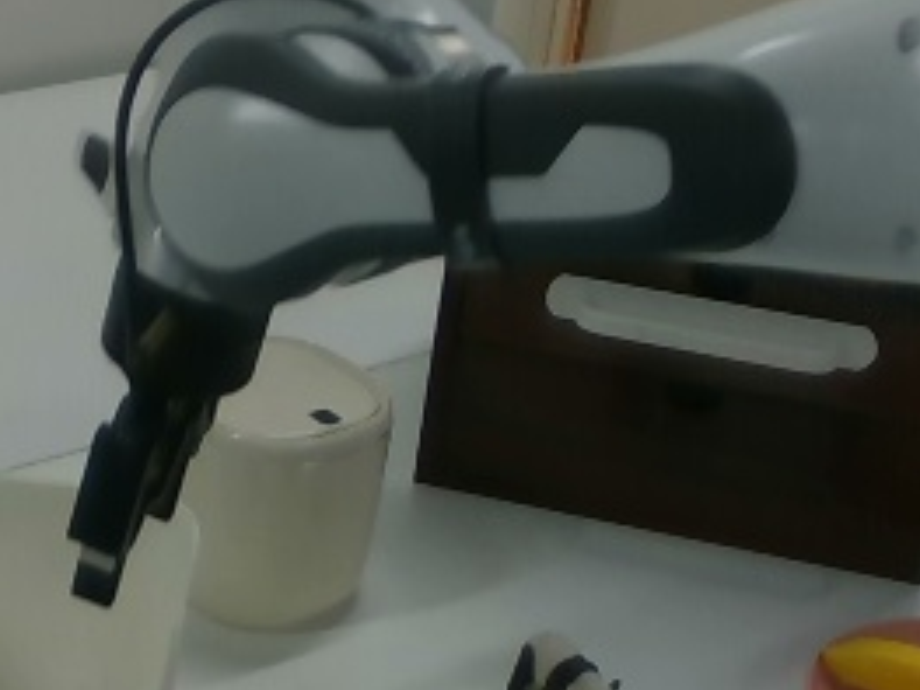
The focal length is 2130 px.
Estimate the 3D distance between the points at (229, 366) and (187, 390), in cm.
2.2
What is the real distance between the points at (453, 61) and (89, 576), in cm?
31.1
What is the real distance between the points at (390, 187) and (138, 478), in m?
0.251
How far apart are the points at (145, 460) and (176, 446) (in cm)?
4.5
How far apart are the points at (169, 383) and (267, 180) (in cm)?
21.1
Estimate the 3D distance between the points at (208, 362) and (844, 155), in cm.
35.4
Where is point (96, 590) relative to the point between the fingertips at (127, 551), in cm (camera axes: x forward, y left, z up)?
-5.2, 1.1, -1.9
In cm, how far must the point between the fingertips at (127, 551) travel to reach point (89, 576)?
5.8
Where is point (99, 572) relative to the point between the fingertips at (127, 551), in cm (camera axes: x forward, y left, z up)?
-5.8, 0.9, -1.1
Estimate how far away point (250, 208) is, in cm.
77.5
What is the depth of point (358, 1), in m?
0.855
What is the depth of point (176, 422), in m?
0.997
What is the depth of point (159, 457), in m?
0.997
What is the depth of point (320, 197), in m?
0.763
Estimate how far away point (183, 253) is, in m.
0.806
